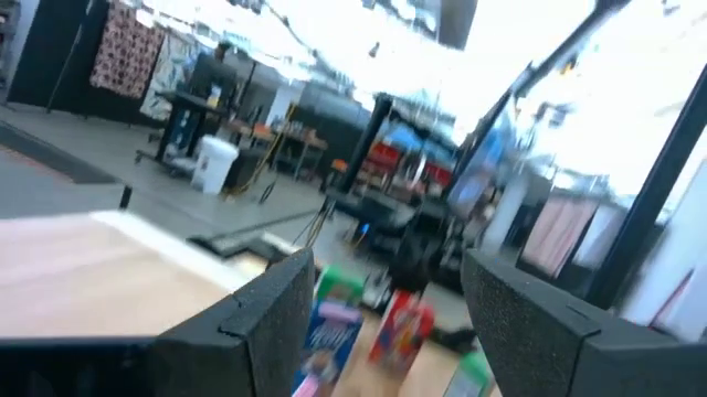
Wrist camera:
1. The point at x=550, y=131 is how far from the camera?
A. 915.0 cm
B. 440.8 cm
B
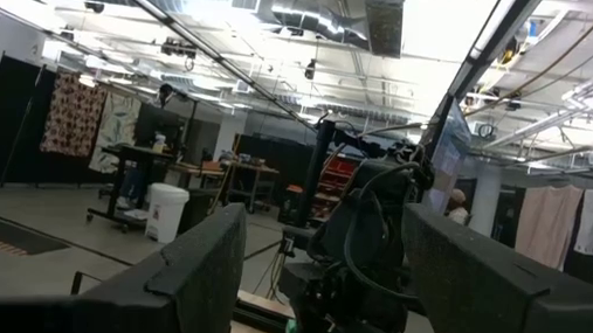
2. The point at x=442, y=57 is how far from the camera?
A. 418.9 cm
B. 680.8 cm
A
